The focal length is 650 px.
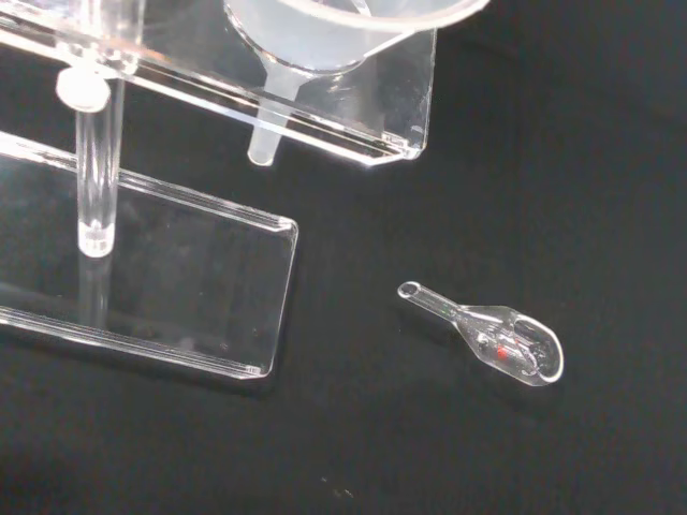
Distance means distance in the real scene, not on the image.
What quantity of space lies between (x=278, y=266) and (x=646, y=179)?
12.60 inches

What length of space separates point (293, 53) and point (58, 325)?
0.213 metres

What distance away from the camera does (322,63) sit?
0.559ft

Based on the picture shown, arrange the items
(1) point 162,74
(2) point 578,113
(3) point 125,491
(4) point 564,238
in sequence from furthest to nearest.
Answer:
(2) point 578,113, (4) point 564,238, (3) point 125,491, (1) point 162,74

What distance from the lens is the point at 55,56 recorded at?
0.168 m

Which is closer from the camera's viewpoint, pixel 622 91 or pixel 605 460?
pixel 605 460

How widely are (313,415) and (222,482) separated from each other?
0.056 m

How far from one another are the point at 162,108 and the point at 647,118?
0.399 m

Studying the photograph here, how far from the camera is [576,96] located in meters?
0.538

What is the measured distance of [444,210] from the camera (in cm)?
43.5

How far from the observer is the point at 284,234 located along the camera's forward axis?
0.383 meters

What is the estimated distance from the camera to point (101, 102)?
0.200 metres

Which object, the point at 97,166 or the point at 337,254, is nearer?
the point at 97,166

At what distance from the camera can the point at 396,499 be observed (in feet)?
1.103

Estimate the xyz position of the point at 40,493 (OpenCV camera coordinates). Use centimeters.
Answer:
(-13.1, 10.1, 28.4)

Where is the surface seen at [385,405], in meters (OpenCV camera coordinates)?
(0.021, 0.080, 0.357)

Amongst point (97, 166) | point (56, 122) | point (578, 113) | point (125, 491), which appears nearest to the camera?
point (97, 166)

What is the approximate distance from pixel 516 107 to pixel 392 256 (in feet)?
0.606

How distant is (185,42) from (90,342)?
19.5 cm

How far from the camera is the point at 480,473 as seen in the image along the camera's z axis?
35.9 centimetres

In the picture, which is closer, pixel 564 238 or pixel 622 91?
pixel 564 238

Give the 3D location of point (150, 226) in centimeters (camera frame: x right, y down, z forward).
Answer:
(-10.6, -1.7, 35.5)

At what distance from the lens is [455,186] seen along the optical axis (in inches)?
17.63
